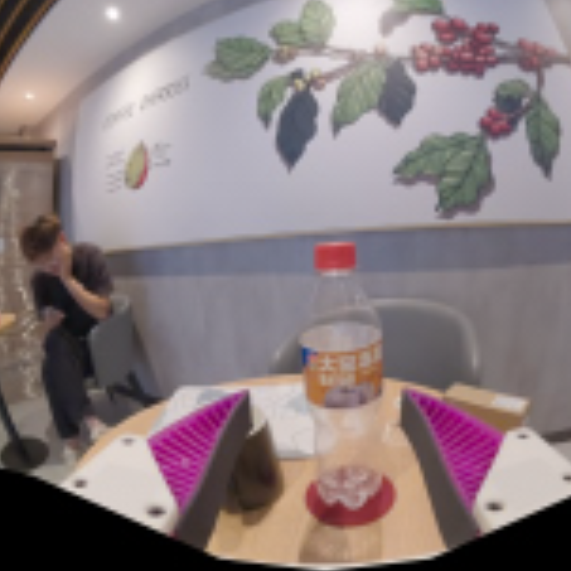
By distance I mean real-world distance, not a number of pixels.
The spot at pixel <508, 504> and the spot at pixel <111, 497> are 0.11 metres apart.
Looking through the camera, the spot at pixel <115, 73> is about 1.70 metres away.
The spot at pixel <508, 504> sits 0.06 metres from the camera.
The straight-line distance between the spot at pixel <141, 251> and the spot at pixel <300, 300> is 1.02 metres.
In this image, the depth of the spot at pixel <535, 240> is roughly 0.98 metres.
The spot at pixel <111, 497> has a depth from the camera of 0.07 metres.
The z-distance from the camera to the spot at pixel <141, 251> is 1.80 metres.
